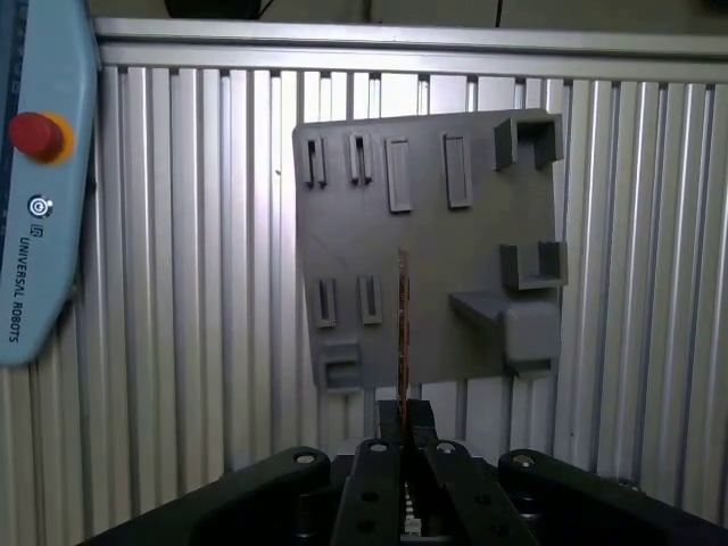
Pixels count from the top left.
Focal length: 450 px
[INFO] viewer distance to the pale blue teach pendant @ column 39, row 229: 0.320 m
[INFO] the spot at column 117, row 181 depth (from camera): 0.350 m
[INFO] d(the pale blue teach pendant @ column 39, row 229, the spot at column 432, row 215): 0.291 m
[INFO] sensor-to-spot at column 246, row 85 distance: 0.350 m
